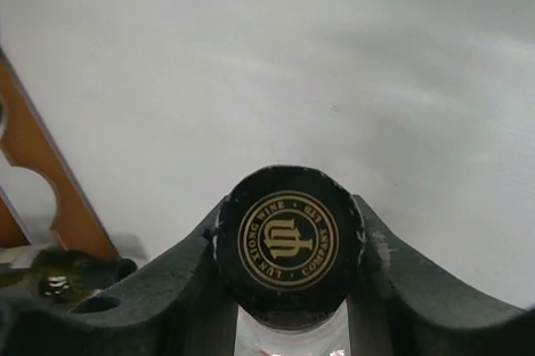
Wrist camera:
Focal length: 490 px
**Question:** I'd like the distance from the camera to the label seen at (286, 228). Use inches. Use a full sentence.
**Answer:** The z-distance from the camera to the label seen at (286, 228) is 3.8 in.

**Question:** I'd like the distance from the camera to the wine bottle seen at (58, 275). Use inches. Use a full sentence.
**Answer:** The z-distance from the camera to the wine bottle seen at (58, 275) is 19.6 in.

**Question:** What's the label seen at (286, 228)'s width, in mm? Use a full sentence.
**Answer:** The span of the label seen at (286, 228) from edge to edge is 19 mm.

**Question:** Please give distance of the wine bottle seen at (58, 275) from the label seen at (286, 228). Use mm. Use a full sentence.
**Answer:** A straight line from the wine bottle seen at (58, 275) to the label seen at (286, 228) would be 483 mm long.

